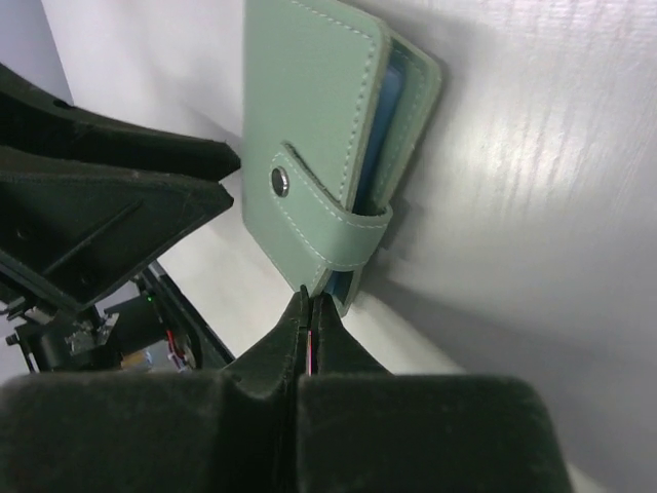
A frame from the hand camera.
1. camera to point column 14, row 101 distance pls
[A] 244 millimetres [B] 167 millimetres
[B]
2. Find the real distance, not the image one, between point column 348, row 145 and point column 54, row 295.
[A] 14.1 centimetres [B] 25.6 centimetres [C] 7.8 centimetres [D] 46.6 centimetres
[A]
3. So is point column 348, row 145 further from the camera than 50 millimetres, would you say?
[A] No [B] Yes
[B]
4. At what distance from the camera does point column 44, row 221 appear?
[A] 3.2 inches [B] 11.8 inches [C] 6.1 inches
[C]
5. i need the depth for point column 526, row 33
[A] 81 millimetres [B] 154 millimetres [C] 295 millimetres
[A]
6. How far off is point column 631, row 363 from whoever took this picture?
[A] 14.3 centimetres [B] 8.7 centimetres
[B]
